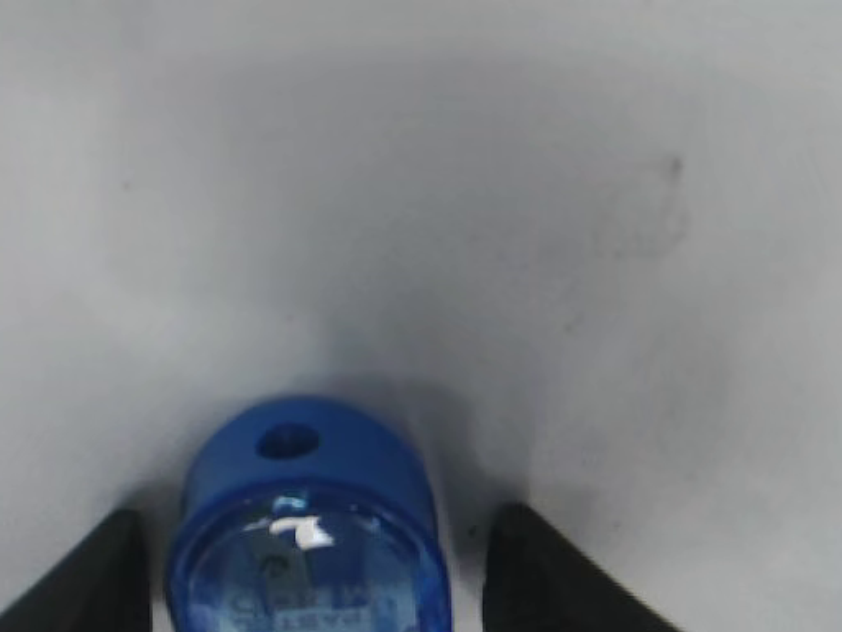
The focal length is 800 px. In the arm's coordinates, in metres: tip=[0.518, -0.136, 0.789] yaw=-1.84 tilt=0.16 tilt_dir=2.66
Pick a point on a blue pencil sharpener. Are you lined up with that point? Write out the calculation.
Blue pencil sharpener: pixel (306, 581)
Going straight down, the gripper lands at: (314, 533)
Gap right in the image ≈ -0.001 m
Gap up in the image ≈ 0.010 m, ignoring height (the point only appears below the landing spot because of the viewpoint)
Image right, in the arm's axes = (cos(yaw), sin(yaw)) = (cos(-1.84), sin(-1.84)) = (-0.266, -0.964)
Image up, in the arm's axes = (-sin(yaw), cos(yaw)) = (0.964, -0.266)
Move = gap right · image right + gap up · image up = -0.001 · (-0.266, -0.964) + 0.010 · (0.964, -0.266) = (0.010, -0.002) m
New position = tip + move = (0.518, -0.136) + (0.010, -0.002) = (0.528, -0.138) m
Length of the move = √(0.010² + (-0.002)²) = 0.010 m
Lined up (within 0.02 m)? 0.010 < 0.02, so yes
